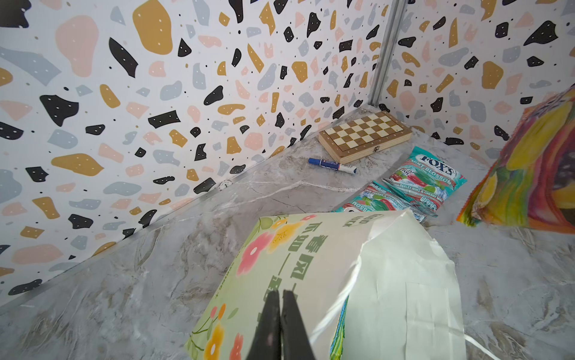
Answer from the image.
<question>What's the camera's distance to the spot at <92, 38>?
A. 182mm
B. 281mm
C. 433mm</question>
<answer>B. 281mm</answer>
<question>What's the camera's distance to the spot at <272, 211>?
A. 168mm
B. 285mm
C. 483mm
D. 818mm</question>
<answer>C. 483mm</answer>
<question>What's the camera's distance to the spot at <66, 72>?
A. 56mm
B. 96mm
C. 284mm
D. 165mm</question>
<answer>C. 284mm</answer>
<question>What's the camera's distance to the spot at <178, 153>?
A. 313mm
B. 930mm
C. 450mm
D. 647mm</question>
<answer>C. 450mm</answer>
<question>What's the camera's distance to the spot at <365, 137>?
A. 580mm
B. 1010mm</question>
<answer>A. 580mm</answer>
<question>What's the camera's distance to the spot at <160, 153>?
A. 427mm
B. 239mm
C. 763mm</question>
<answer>A. 427mm</answer>
